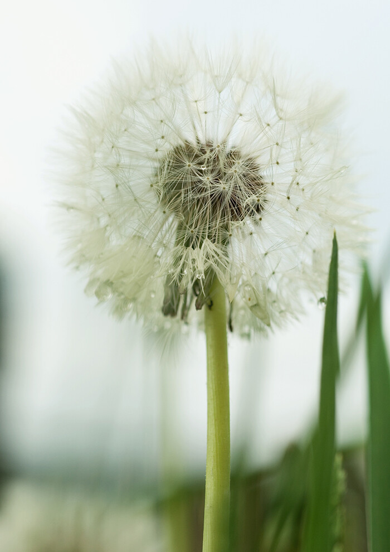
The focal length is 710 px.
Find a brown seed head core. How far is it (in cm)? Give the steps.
Position in the image: (205, 205)
Endpoints: (182, 317), (219, 145)
Size in pixels = √((219 - 182)² + (317 - 145)²) = 176 px
Actual size ≈ 2.5 cm
Depth = focal length × actual size / size in pixels = 710 × 2.5 / 176 = 10.1 cm
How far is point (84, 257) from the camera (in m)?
0.105
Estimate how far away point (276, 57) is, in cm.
10.9
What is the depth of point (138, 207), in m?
0.103
